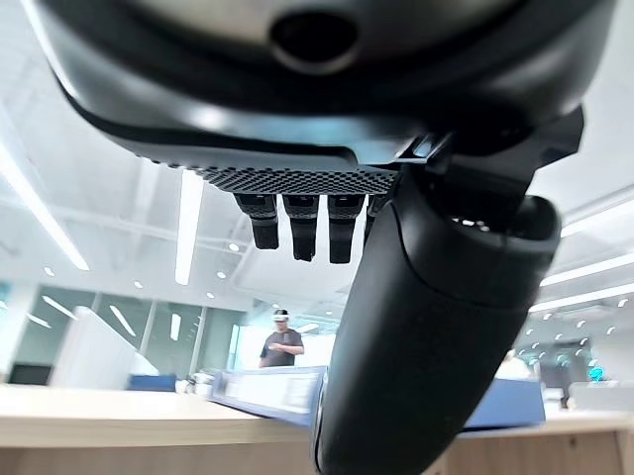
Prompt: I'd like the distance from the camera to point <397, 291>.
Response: 2.2 inches

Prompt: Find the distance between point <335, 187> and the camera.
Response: 3.8 inches

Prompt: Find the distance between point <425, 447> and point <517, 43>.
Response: 3.1 inches

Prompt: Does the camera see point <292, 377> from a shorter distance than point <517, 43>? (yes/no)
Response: no

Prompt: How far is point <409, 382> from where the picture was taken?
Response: 2.5 inches

